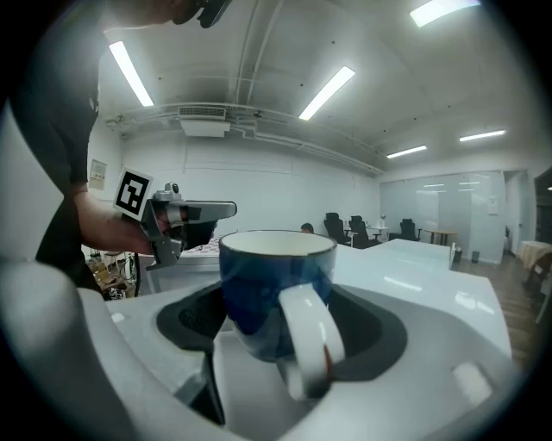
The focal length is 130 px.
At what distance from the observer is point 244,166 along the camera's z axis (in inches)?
120.08

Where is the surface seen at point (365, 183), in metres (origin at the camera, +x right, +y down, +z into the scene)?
(3.565, -1.462, 4.554)

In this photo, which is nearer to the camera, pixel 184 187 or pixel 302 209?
pixel 184 187

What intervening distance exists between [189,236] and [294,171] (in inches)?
143.12

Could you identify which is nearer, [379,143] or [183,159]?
[183,159]

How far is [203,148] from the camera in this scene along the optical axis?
267.4 centimetres

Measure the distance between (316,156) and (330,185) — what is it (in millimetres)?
1031

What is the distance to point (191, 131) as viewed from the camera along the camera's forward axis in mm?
2216

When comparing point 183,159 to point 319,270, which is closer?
point 319,270

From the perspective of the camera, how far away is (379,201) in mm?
4848

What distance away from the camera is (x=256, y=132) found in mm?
2480

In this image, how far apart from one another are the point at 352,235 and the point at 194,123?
3673 millimetres

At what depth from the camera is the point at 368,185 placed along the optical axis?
462.7cm

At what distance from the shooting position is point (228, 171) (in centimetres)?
293.4

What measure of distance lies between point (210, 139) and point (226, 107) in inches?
38.80

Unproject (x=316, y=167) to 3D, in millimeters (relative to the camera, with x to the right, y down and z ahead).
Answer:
(1241, -1598, 3760)

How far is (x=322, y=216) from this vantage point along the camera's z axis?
384.8cm
